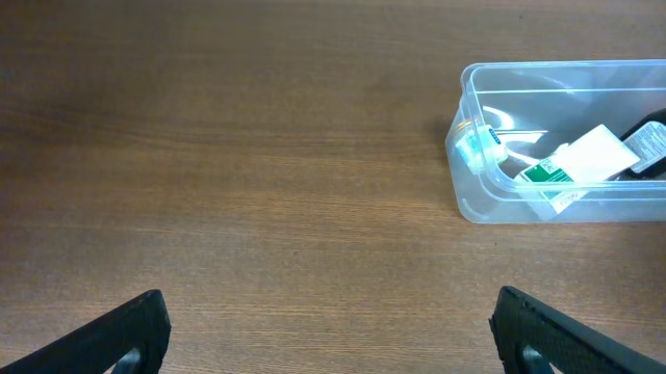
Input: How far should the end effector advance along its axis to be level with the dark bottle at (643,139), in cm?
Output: 25.5 cm
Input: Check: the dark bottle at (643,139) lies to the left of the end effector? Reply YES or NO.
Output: NO
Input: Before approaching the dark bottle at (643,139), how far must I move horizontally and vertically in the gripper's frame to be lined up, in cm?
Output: 31.2 cm to the right, 3.3 cm down
